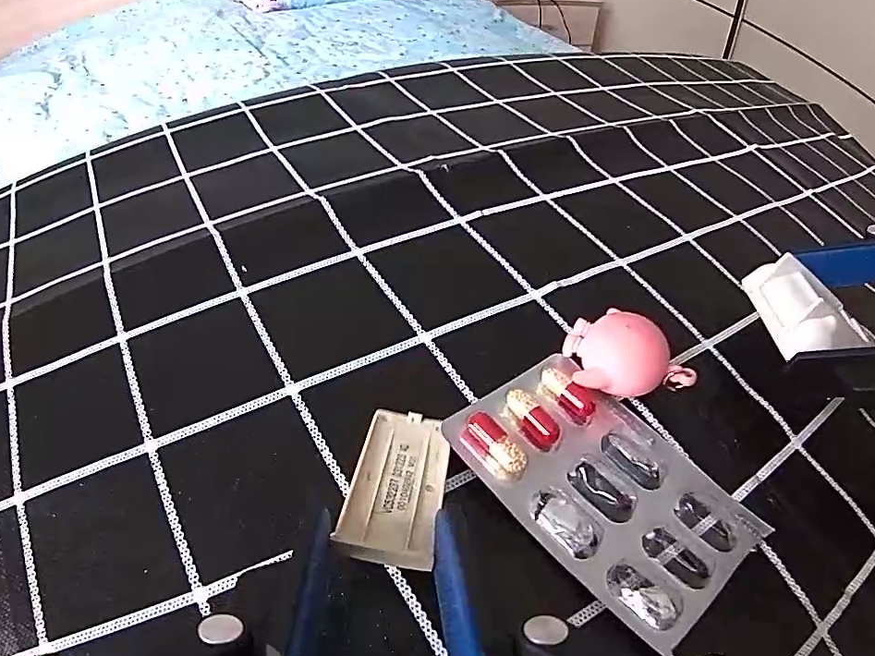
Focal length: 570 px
Which do you think is wider in real life, the blister pack or the beige strip? blister pack
The beige strip stays where it is. Does the blister pack need to be moved left or right to reach it? left
